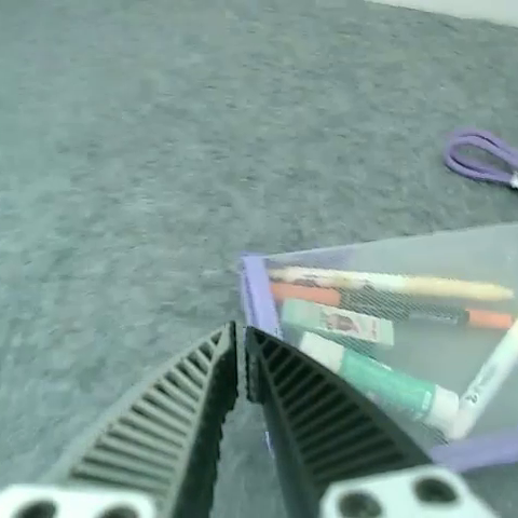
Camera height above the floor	237 mm.
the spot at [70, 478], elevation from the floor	147 mm.
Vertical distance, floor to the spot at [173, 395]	134 mm.
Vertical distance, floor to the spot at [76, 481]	147 mm.
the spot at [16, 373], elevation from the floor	0 mm.
